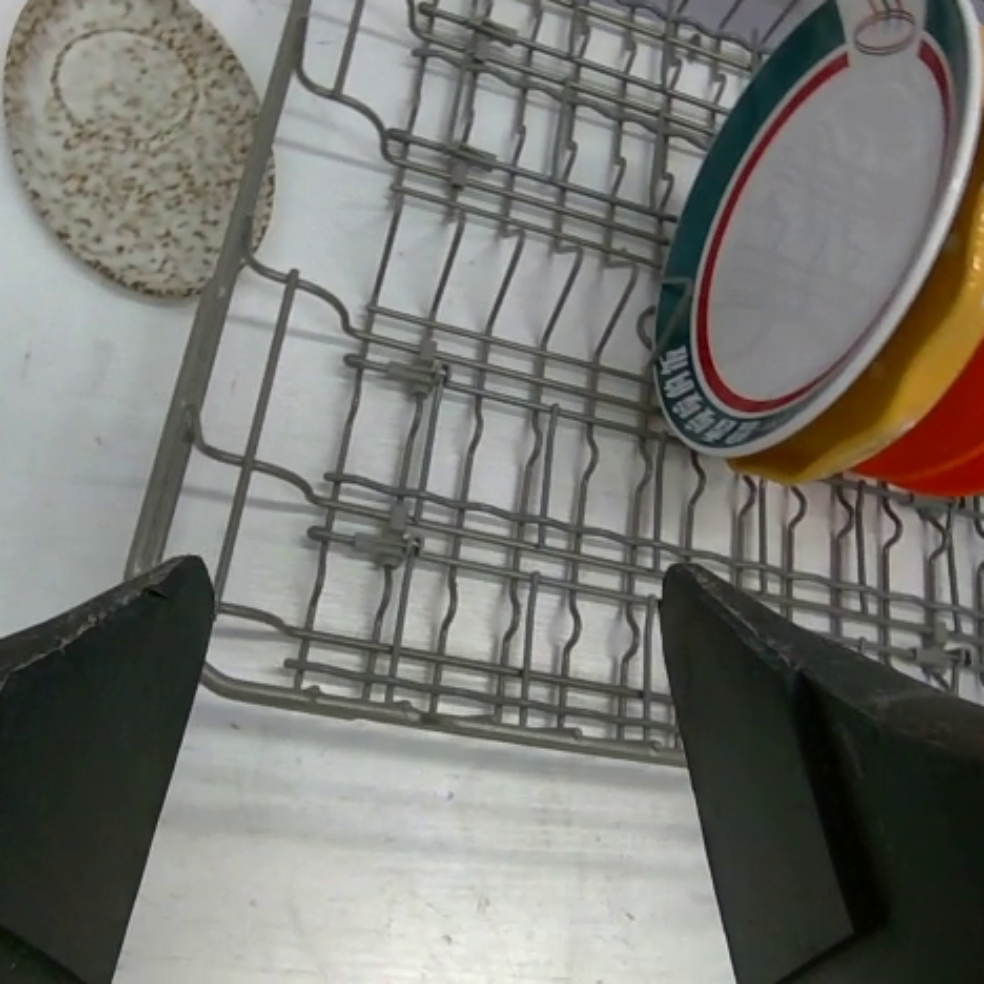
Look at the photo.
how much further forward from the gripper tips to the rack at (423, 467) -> 16.3 centimeters
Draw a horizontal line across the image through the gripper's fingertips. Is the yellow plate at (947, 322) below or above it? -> above
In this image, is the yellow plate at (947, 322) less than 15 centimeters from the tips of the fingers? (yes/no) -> no
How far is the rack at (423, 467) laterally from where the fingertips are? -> 1.3 centimeters to the left
